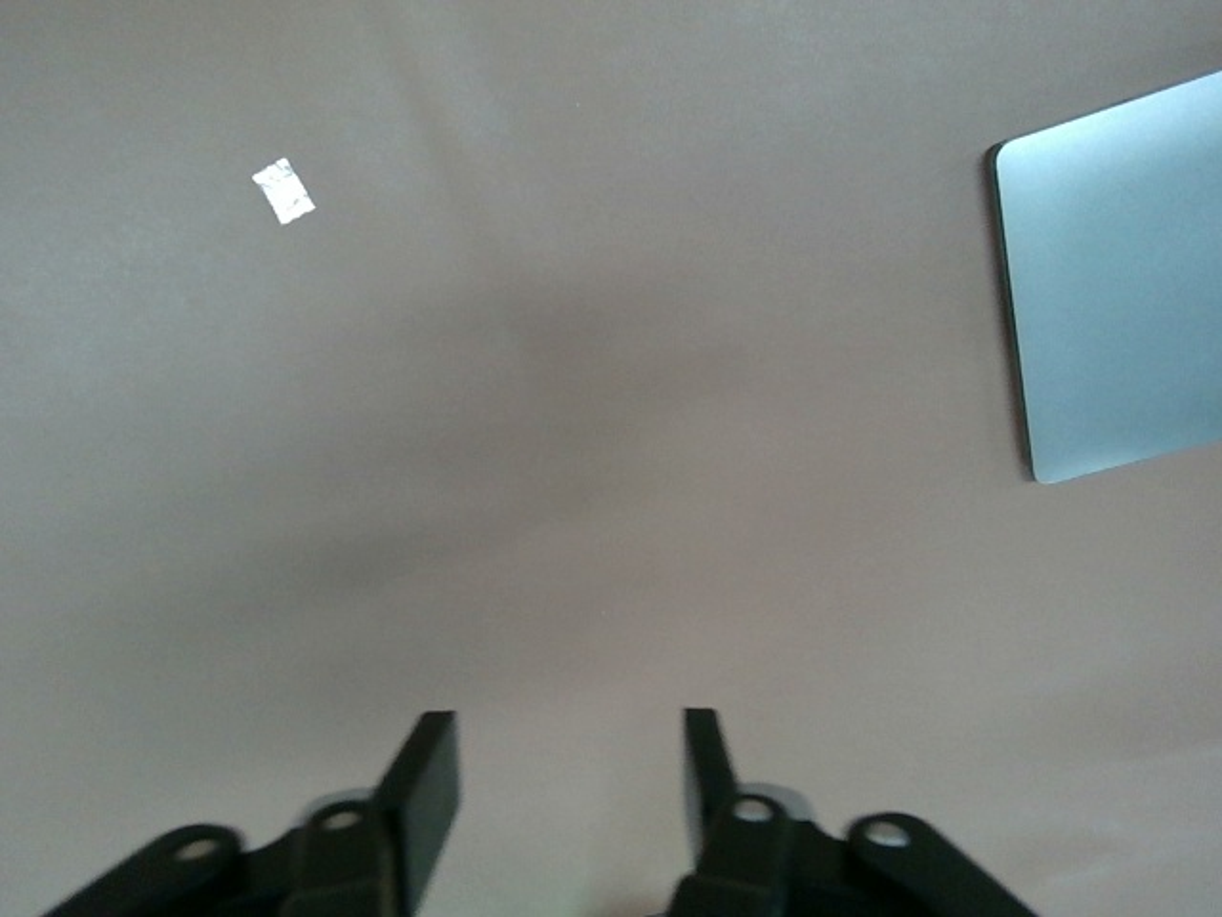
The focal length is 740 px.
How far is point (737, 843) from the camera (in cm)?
10.6
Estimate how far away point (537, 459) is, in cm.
47.4
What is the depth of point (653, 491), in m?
0.48
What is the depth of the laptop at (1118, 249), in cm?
44.1
